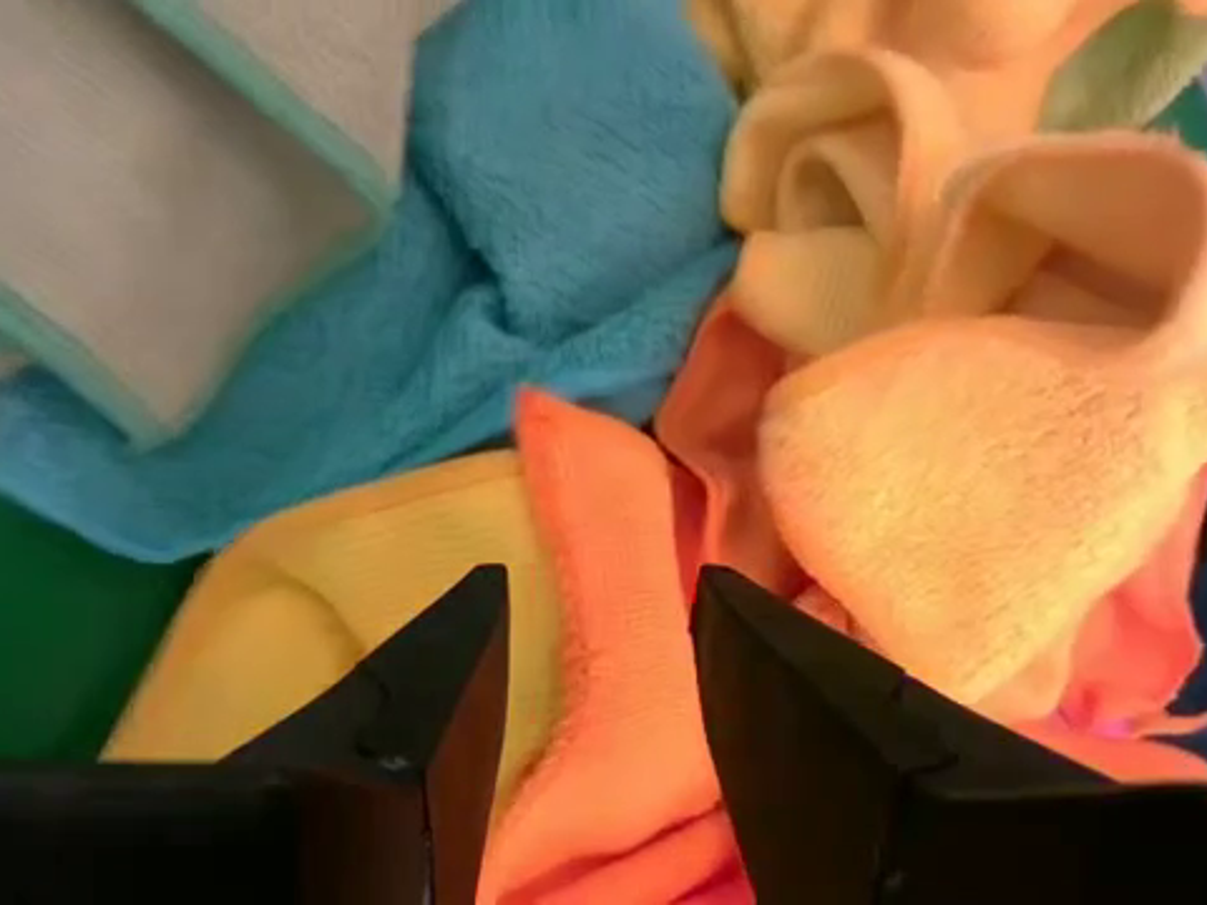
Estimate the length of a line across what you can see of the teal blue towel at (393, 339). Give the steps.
Physical size ≈ 16.7 cm
Opposite edges: (125, 554), (721, 76)
Size in the image = sqrt((721 - 125)^2 + (554 - 76)^2) = 764 px
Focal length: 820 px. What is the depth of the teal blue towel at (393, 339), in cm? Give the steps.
Depth = focal length * physical size / size in the image = 820 * 16.7 / 764 = 17.9 cm
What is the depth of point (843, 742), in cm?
6.3
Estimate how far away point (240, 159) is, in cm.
13.6
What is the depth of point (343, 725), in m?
0.063
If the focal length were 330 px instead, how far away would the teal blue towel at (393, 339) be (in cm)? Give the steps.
Depth = focal length * physical size / size in the image = 330 * 16.7 / 764 = 7.2 cm
